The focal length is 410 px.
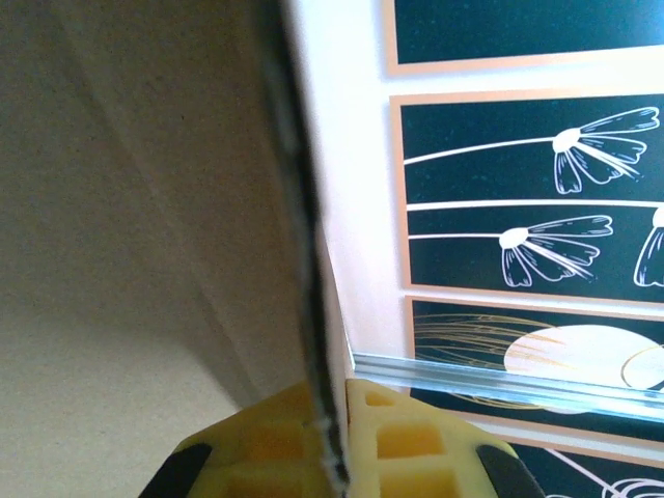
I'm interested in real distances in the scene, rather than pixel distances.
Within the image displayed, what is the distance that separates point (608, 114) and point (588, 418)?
59.9 centimetres

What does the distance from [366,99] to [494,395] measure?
63.5 centimetres

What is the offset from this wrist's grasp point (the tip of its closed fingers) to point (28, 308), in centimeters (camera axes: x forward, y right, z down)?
(8.0, -13.1, -1.0)

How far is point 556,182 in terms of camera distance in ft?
1.482

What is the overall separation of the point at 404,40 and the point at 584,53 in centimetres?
15.5

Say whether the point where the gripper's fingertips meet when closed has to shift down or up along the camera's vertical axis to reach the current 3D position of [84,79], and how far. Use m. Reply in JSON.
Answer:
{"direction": "up", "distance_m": 0.116}

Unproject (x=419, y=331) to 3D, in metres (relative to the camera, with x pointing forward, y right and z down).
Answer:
(0.746, 0.163, 0.146)

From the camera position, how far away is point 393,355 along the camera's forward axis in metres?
0.837

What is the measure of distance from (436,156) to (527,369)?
512 mm

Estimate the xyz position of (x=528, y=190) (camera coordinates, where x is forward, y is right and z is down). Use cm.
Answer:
(46.8, 22.8, -7.0)

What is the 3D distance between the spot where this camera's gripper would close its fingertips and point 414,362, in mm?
781

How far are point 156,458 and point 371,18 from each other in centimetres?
38.6

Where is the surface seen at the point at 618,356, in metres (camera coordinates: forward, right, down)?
(0.667, 0.474, 0.172)

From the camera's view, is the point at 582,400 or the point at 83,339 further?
the point at 582,400

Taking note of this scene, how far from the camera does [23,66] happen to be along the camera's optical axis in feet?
0.547

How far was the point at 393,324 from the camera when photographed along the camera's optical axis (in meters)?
0.747

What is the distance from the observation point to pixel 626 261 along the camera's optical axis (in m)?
0.513

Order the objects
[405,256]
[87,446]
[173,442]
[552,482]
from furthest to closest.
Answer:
[552,482]
[405,256]
[173,442]
[87,446]

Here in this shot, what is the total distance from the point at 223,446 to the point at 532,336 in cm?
72.0

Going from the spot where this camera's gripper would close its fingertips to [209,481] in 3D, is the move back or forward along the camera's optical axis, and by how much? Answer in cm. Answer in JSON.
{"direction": "back", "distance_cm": 3.8}

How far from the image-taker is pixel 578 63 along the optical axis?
0.358m

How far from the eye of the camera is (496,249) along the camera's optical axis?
1.803ft

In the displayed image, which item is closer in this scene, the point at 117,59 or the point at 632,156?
the point at 117,59

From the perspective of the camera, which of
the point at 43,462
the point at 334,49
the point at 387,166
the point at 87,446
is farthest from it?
the point at 387,166

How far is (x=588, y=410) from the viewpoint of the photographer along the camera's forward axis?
0.746 metres

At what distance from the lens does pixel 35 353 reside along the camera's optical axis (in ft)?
0.584

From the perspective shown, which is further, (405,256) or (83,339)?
(405,256)
